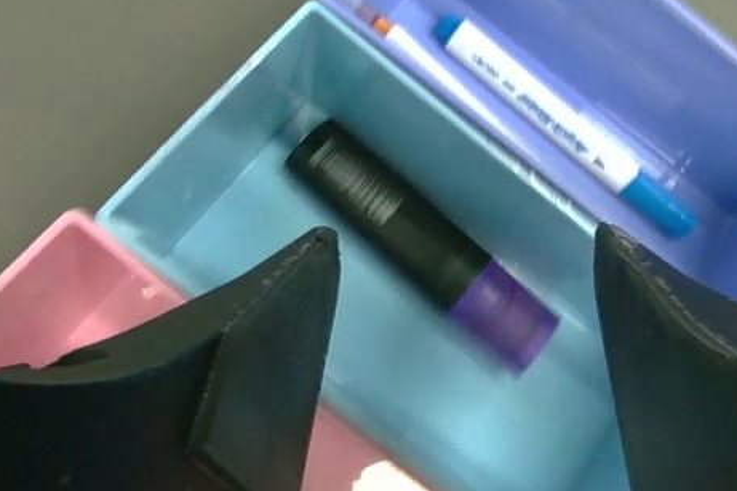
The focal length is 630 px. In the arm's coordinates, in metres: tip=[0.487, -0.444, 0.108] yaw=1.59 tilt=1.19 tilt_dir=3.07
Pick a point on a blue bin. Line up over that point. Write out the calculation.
Blue bin: pixel (523, 448)
Going straight down, the gripper lands at: (428, 272)
Error right in the image ≈ 0.036 m
Error up in the image ≈ -0.057 m
Image right, in the arm's axes = (cos(yaw), sin(yaw)) = (cos(1.59), sin(1.59)) = (-0.019, 1.000)
Image up, in the arm's axes = (-sin(yaw), cos(yaw)) = (-1.000, -0.019)
Move = error right · image right + error up · image up = 0.036 · (-0.019, 1.000) + (-0.057) · (-1.000, -0.019) = (0.056, 0.037) m
Target = tip + move = (0.487, -0.444) + (0.056, 0.037) = (0.543, -0.407) m
Length of the move = √(0.056² + 0.037²) = 0.067 m
Lined up to begin with (within 0.02 m)? 0.067 ≥ 0.02, so no
